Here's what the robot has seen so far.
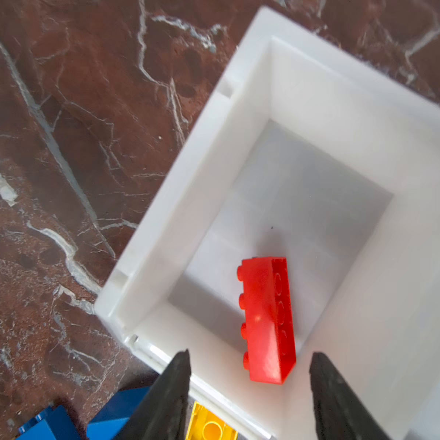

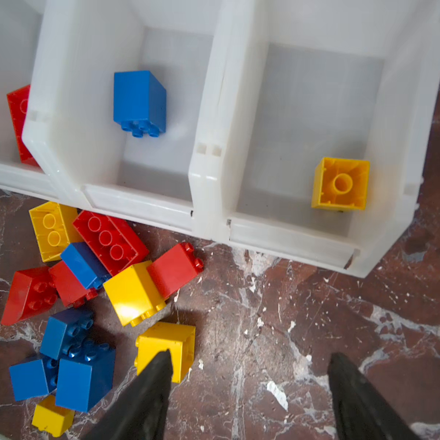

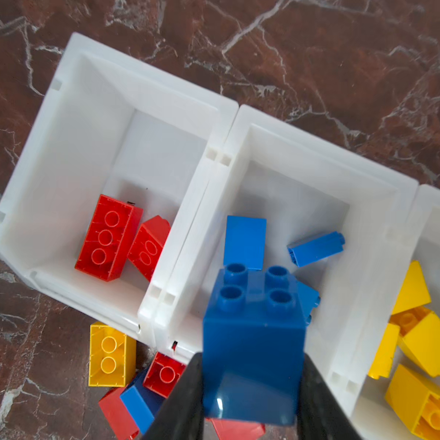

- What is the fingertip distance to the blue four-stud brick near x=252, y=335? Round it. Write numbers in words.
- three centimetres
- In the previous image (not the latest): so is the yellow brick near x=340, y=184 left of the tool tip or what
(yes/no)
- no
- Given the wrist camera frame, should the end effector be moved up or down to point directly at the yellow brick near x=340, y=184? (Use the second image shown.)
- up
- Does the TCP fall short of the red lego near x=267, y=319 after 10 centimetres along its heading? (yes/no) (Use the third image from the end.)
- no
